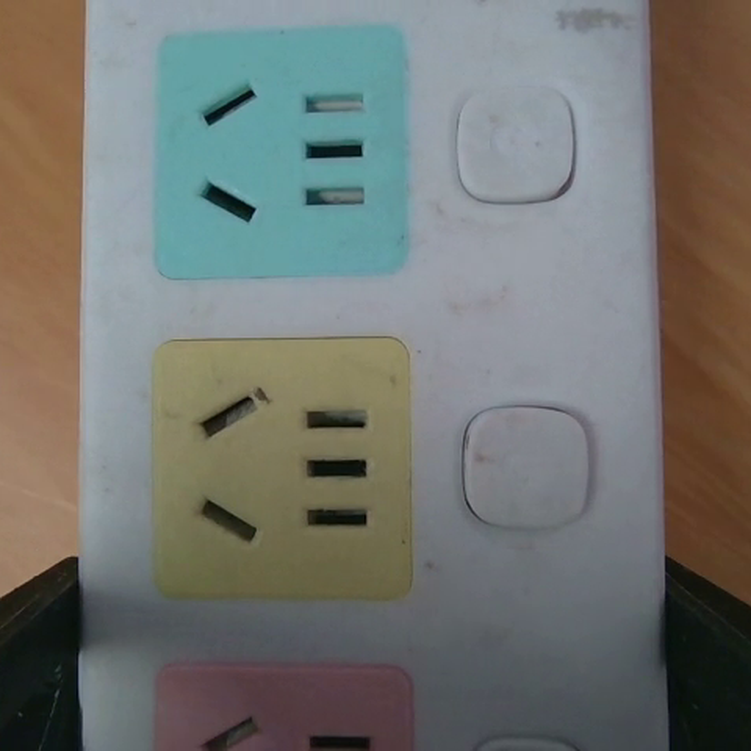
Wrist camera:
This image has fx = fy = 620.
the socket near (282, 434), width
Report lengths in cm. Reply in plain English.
A grasp on the socket near (282, 434) requires a jaw opening of about 3.4 cm.
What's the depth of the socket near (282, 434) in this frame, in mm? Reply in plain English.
The camera is separated from the socket near (282, 434) by 80 mm.
